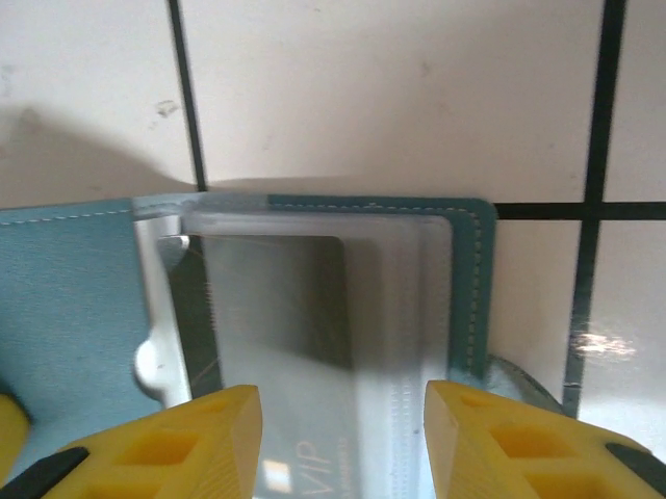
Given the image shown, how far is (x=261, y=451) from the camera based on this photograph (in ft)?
0.405

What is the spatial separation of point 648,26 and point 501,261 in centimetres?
5.3

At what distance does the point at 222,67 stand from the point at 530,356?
0.356 ft

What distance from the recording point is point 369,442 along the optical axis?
113 mm

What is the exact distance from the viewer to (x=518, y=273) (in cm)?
9.8

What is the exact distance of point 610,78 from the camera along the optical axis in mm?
81

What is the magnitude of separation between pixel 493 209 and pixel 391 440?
6.7 centimetres

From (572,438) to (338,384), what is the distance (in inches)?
2.30

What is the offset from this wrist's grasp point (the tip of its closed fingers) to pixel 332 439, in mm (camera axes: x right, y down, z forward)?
(-2, 18, 22)

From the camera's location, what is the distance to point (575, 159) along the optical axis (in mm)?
87

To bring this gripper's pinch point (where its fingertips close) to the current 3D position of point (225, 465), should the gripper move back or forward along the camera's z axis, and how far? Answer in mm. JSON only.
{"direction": "back", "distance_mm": 24}

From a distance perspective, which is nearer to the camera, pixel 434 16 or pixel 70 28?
pixel 434 16

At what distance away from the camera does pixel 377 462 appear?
0.114 meters

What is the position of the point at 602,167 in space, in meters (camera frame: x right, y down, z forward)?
(0.057, -0.018, 0.086)

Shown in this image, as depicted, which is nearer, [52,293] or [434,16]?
[434,16]

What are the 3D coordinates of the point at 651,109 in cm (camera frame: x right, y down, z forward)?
(6.3, -2.9, 8.0)

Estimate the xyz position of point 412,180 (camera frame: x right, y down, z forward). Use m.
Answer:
(0.019, -0.018, 0.100)

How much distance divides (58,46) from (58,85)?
0.011 meters

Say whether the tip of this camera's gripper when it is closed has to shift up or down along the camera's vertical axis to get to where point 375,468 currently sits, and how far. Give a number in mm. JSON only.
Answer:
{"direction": "down", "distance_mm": 26}

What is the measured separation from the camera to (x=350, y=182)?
105 millimetres

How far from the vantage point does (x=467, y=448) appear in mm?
64

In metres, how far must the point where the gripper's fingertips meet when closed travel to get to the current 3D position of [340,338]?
0.018

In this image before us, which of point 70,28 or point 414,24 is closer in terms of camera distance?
point 414,24

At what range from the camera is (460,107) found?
0.091m

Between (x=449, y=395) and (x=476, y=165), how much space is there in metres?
0.051
